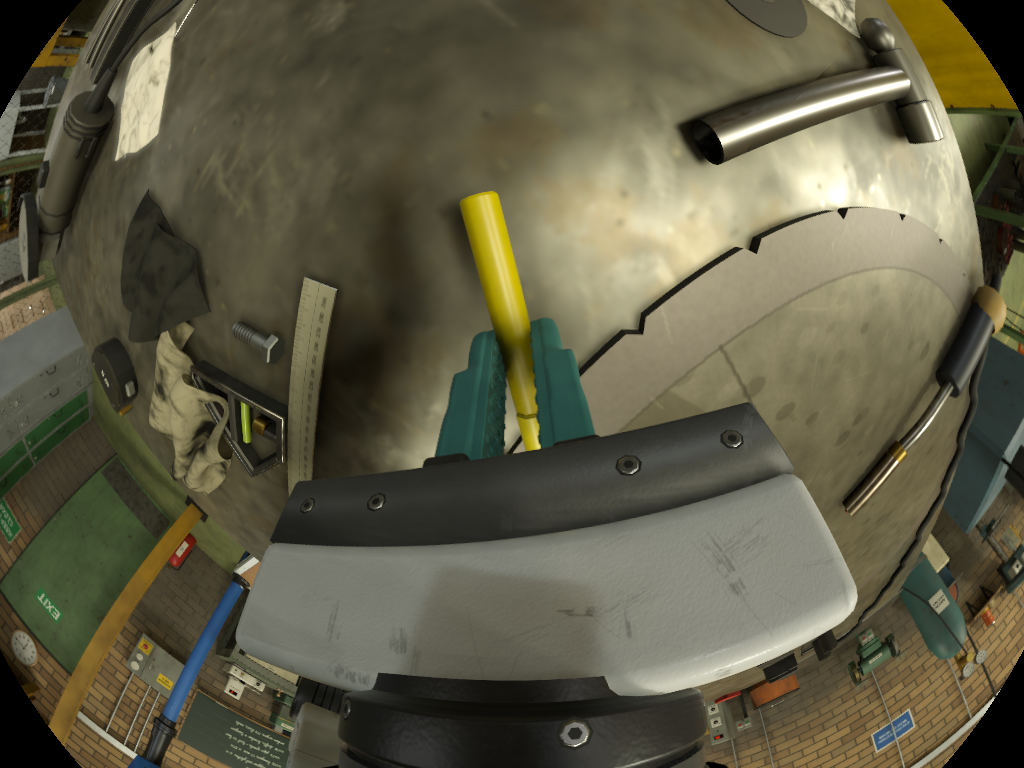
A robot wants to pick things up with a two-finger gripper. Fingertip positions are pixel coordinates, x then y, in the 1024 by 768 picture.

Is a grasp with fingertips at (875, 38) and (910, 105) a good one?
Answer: No

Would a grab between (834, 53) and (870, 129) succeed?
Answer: Yes

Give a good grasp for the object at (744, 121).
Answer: [[806, 66], [844, 131]]

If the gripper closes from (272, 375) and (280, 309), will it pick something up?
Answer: Yes

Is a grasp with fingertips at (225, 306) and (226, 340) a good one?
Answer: No

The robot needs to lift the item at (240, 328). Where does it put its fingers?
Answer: [[265, 364], [269, 311]]

